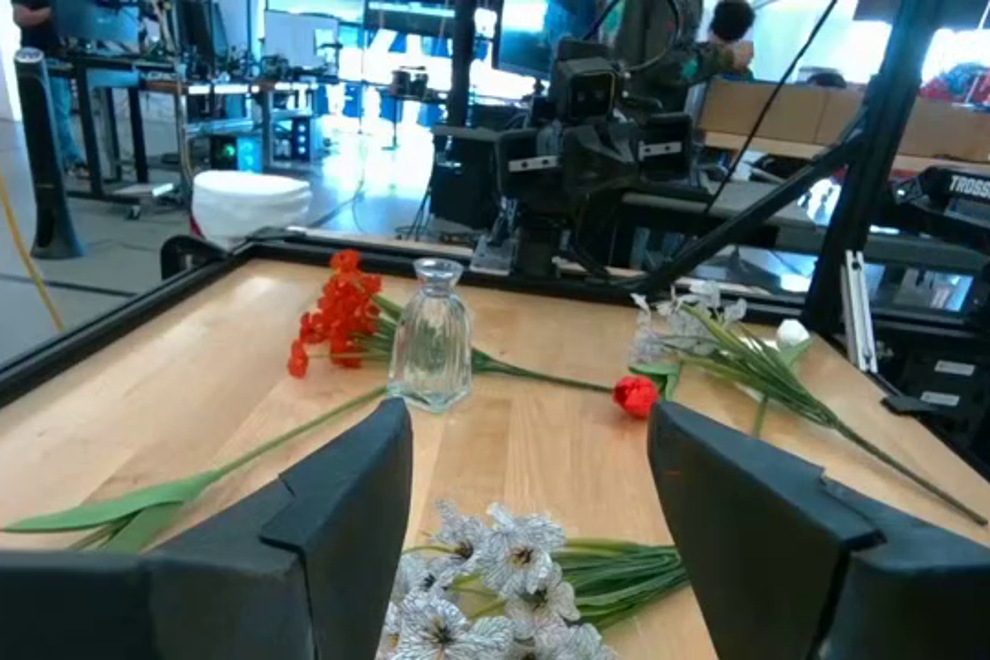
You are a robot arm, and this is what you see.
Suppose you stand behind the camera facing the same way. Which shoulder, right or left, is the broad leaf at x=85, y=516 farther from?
right
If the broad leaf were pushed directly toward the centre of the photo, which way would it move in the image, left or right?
right
